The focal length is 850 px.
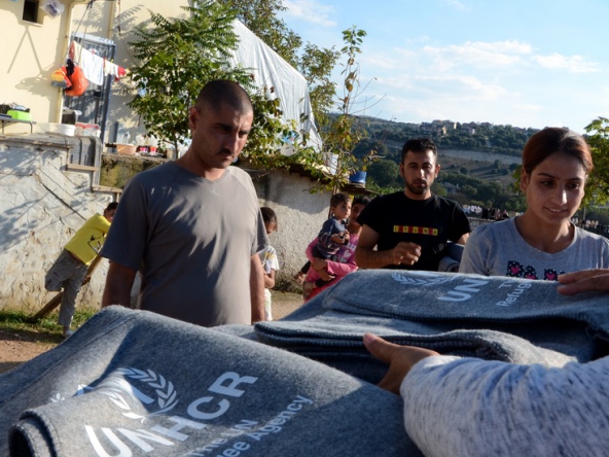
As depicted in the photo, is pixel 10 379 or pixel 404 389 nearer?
pixel 404 389

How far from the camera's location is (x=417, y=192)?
186 inches

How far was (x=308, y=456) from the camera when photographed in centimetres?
122

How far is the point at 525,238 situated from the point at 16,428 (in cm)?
246

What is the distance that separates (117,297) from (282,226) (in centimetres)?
1073

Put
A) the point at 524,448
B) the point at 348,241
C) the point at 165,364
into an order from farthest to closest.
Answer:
1. the point at 348,241
2. the point at 165,364
3. the point at 524,448

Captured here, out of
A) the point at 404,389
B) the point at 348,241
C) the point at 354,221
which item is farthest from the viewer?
the point at 354,221

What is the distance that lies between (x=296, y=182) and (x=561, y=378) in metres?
13.5

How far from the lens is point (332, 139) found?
12376 mm

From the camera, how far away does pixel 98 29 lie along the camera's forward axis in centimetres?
1687

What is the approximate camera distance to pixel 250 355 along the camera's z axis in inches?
56.5

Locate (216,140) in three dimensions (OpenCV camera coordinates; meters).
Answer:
(-0.38, -0.38, 3.71)

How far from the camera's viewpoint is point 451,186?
3935 centimetres

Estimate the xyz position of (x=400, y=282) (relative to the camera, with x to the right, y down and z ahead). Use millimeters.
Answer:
(206, 115, 1827)

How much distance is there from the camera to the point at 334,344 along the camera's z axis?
1556 mm

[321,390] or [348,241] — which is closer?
[321,390]

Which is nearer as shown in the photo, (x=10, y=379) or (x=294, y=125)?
(x=10, y=379)

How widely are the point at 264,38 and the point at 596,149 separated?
1011 cm

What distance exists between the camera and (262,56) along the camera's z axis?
69.1ft

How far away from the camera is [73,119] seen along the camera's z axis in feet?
51.6

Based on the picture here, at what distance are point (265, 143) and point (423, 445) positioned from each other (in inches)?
454

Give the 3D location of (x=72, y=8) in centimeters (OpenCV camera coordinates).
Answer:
(-430, -407, 1566)

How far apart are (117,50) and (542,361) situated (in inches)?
660
